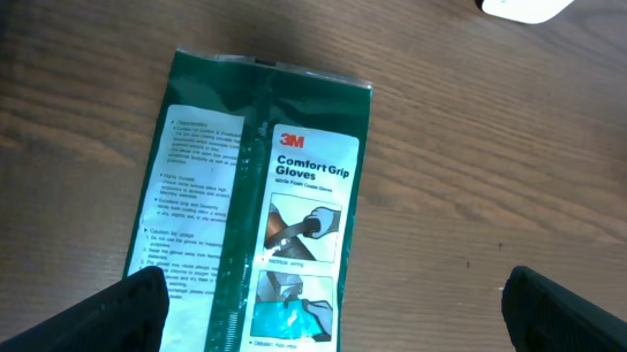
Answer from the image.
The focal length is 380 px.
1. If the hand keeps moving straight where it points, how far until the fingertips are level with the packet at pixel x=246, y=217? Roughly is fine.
Approximately 0.12 metres.
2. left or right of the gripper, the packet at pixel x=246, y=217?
For the packet at pixel x=246, y=217, it's left.
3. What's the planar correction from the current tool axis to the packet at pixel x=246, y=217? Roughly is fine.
Move the gripper 0.05 metres left and 0.06 metres down.
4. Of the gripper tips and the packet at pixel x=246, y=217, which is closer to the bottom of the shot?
The gripper tips are closer to the bottom edge than the packet at pixel x=246, y=217.
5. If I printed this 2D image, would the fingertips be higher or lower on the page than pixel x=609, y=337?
The fingertips are higher in the 2D image.
